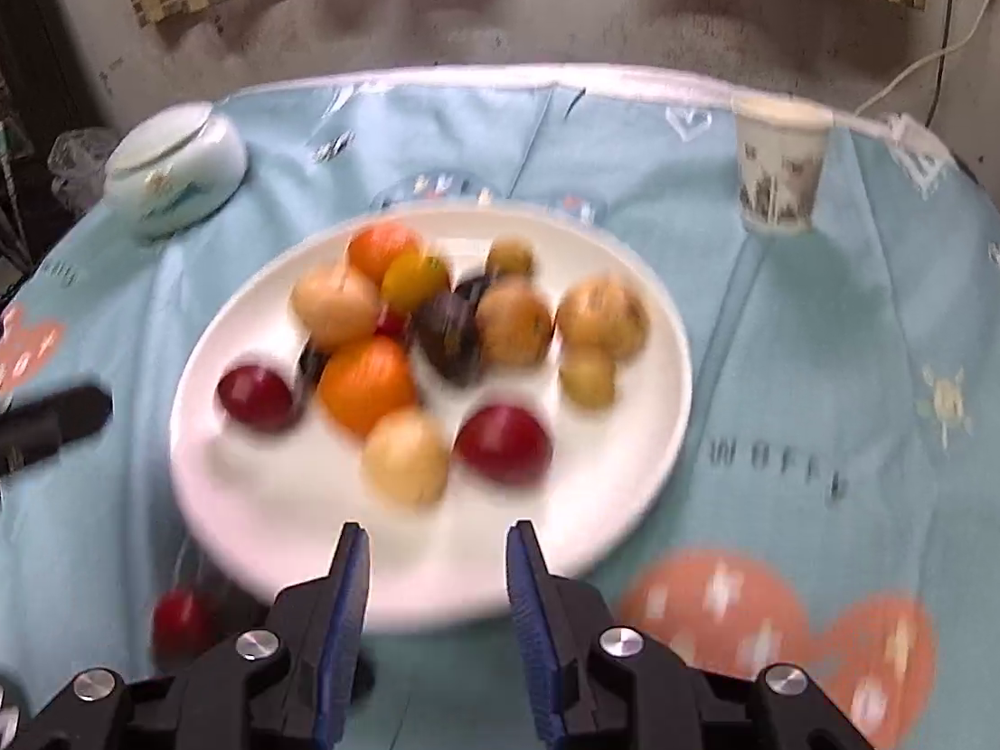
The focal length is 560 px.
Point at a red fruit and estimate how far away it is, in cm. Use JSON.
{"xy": [500, 442], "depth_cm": 21.6}
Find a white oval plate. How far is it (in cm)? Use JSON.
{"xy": [268, 503], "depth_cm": 25.1}
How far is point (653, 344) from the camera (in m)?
0.254
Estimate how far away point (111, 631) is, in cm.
22.7
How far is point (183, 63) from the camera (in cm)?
108.4
